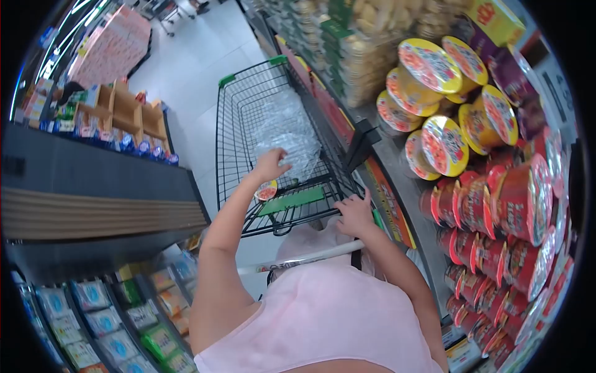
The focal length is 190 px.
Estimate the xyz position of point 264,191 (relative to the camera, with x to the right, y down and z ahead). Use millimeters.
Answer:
(-143, 24, 946)

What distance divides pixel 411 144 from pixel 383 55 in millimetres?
229

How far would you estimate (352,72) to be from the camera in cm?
35.8

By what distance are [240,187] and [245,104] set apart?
0.773 metres

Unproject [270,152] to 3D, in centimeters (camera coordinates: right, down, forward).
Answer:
(-6.2, -9.2, 50.7)

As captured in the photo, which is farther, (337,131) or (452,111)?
(337,131)

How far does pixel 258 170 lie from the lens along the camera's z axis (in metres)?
0.468

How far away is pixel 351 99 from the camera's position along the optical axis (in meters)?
0.508

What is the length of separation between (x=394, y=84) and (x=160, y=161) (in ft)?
5.648

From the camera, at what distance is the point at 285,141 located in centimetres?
102.5

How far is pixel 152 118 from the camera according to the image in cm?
167.9

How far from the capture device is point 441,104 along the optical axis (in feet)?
1.210

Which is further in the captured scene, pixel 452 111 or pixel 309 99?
pixel 309 99

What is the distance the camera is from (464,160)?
291 mm

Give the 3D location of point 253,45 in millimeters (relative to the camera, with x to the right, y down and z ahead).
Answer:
(-450, -1564, 1671)

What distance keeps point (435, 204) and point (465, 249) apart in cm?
15.2

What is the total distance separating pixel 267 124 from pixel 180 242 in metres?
1.257

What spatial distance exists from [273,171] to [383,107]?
1.117 feet

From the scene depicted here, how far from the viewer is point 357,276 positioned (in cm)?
30.2

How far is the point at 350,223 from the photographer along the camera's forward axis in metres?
0.462
